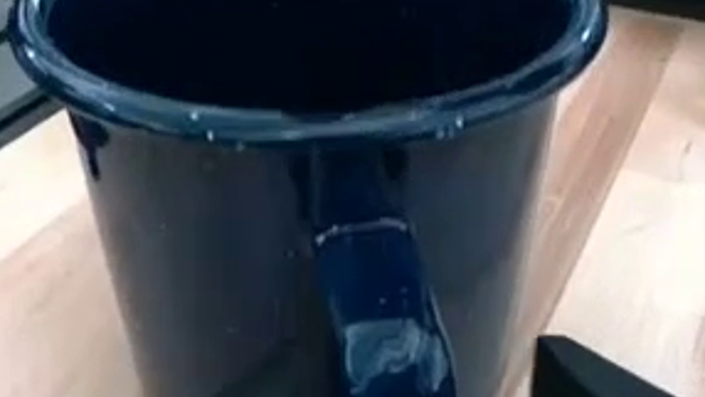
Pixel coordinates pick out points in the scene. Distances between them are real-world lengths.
The spot at pixel <373, 131> lies at a distance from the spot at pixel <134, 159> of about 3 centimetres.
In this image, the depth of the spot at pixel <343, 302> is roughly 10 centimetres.
The spot at pixel <134, 159> lies at roughly 11 centimetres from the camera.
